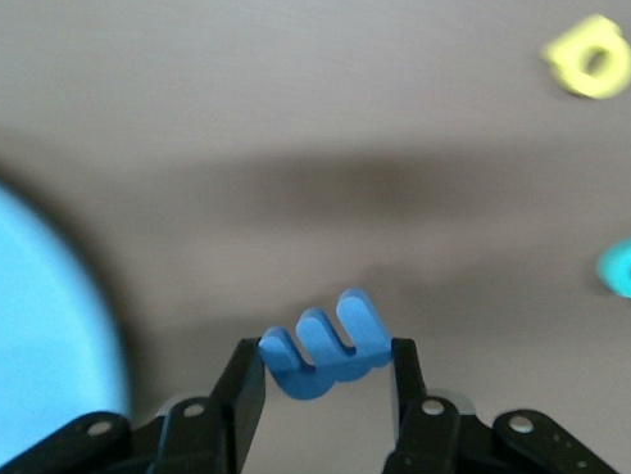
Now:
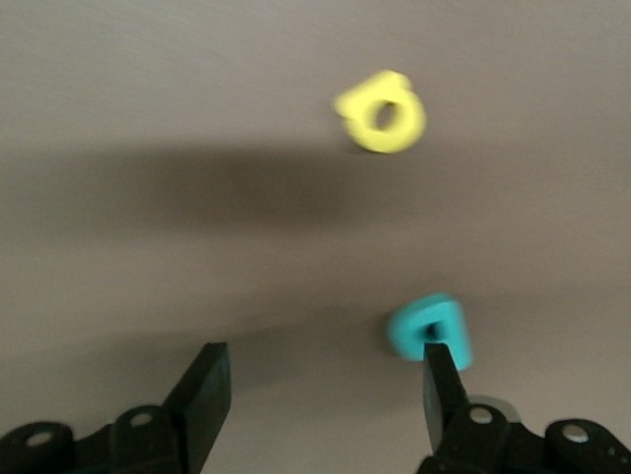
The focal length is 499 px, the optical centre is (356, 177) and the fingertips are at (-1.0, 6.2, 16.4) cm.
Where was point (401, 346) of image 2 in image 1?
[613, 282]
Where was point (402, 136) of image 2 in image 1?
[614, 79]
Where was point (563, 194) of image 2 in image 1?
out of view
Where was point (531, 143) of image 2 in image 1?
out of view
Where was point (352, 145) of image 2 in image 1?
[561, 91]
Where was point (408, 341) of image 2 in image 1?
[621, 276]
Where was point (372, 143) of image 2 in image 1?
[583, 88]
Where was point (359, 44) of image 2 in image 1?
out of view
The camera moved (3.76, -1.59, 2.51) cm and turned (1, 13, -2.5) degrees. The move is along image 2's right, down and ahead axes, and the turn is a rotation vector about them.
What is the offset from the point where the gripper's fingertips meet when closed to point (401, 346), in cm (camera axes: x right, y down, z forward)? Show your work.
Match in image 1: (613, 282)
Lens distortion: small
Corrected for the turn = (613, 282) rotated by (-1, -13, 2.5) degrees = (479, 290)
Disparity in x = 479 - 401 = 78 px
Pixels from centre = 479 - 356 = 123 px
Depth = (focal length * move right - pixels from centre * move ahead) / disparity = (499 * 3.76 - 123 * 2.51) / 78 = (1876.24 - 308.73) / 78 = 1567.51 / 78 = 20.1 cm
Right of the camera = (x - centre x) * depth / focal length = (401 - 356) * 20.1 / 499 = 1.8 cm
Down from the camera = (y - centre y) * depth / focal length = (346 - 177) * 20.1 / 499 = 6.8 cm
Offset = (right, down, depth) - fingertips = (1.8, 6.8, 20.1) - (-1.0, 6.2, 16.4) = (2.8, 0.6, 3.7) cm
Would closing now pinch that exact spot? no
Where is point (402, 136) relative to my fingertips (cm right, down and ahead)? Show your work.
Match in image 1: (614, 79)
Lens distortion: small
Corrected for the turn = (614, 79) rotated by (-1, -13, 2.5) degrees = (486, 104)
Disparity in x = 486 - 402 = 84 px
Pixels from centre = 486 - 356 = 130 px
Depth = (focal length * move right - pixels from centre * move ahead) / disparity = (499 * 3.76 - 130 * 2.51) / 84 = (1876.24 - 326.3) / 84 = 1549.94 / 84 = 18.5 cm
Right of the camera = (x - centre x) * depth / focal length = (402 - 356) * 18.5 / 499 = 1.7 cm
Down from the camera = (y - centre y) * depth / focal length = (136 - 177) * 18.5 / 499 = -1.5 cm
Offset = (right, down, depth) - fingertips = (1.7, -1.5, 18.5) - (-1.0, 6.2, 16.4) = (2.7, -7.7, 2.1) cm
Would closing now pinch that exact spot? no
